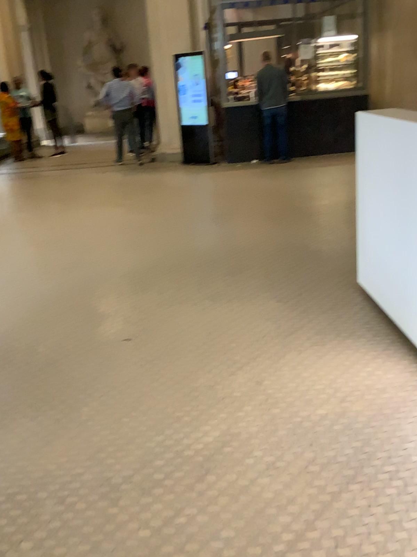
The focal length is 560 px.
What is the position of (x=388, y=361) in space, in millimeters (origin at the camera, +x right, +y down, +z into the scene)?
(921, 423, 2852)

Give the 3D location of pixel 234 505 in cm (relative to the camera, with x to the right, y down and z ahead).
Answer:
(9, 80, 199)

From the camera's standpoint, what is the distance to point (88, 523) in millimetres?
1964

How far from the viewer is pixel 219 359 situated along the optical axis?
302 centimetres

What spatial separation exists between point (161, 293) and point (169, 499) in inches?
81.8

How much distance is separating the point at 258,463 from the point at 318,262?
2458 millimetres

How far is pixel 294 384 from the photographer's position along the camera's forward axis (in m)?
2.71

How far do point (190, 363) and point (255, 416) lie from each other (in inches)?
23.6

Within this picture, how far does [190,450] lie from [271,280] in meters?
1.99

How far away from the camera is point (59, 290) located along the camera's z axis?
4.18 meters

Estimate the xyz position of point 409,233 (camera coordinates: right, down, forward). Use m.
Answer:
(0.96, -0.22, 2.65)

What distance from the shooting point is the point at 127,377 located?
9.50 feet

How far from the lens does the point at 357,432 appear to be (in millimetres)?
2335

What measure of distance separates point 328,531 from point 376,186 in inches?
73.3

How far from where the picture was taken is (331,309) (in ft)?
11.6

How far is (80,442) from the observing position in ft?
7.86

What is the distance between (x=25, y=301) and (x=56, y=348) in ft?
2.96

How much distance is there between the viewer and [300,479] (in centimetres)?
209
